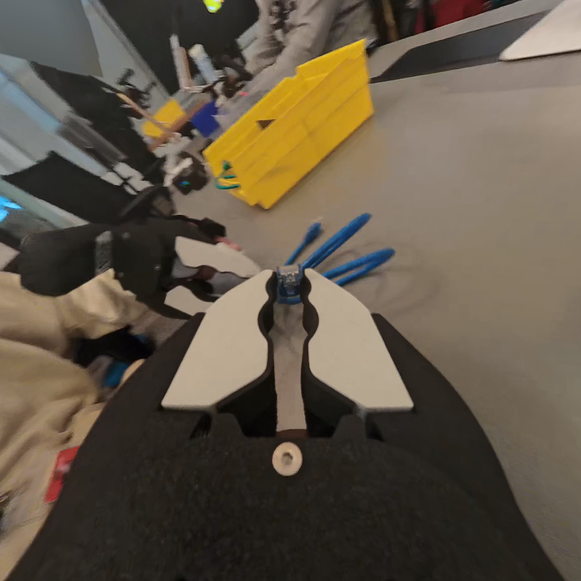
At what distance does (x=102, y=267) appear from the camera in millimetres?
226

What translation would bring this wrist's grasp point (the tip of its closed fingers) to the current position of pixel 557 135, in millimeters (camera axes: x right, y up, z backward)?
(252, 136, -85)

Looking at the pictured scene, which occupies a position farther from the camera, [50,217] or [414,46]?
[50,217]

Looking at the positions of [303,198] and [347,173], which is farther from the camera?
[303,198]

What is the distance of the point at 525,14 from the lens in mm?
377

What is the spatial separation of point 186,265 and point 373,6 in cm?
141.3

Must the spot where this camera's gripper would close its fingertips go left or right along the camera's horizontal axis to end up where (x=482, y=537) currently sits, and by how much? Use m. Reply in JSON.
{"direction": "right", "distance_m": 0.033}

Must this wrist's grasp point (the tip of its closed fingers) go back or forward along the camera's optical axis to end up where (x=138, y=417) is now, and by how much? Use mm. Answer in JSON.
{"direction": "back", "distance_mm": 83}

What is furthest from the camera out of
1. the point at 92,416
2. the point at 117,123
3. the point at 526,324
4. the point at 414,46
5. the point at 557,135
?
the point at 117,123

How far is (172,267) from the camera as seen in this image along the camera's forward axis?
250 mm

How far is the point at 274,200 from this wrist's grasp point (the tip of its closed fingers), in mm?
332

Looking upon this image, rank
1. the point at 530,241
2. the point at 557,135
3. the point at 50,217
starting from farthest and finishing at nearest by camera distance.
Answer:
the point at 50,217 > the point at 557,135 > the point at 530,241

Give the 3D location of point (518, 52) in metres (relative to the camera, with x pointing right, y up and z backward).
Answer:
(0.305, 0.318, -0.326)

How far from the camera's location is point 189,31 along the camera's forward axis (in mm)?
2764

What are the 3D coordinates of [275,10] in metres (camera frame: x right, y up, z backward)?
(-0.058, 1.067, -0.929)

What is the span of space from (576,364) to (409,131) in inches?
13.79

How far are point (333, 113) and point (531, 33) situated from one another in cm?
27.6

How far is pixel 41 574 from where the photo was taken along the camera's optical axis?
1.50 inches

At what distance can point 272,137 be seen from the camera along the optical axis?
37.7cm

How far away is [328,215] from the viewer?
34.1cm

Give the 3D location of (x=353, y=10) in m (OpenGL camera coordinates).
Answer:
(0.247, 1.094, -0.951)

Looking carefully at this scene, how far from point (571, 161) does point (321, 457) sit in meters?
0.316

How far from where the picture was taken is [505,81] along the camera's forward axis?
311 mm

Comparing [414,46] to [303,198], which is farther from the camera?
[414,46]

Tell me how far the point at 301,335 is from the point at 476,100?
1.247ft

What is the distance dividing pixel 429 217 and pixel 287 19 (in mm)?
1189

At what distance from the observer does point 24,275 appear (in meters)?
0.161
